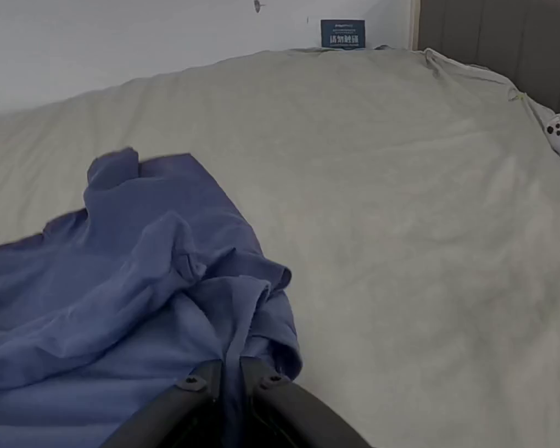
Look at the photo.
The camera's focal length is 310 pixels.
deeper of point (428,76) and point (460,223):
point (428,76)
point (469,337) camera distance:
0.21 m
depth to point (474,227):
0.30 m
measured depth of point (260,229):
0.29 m
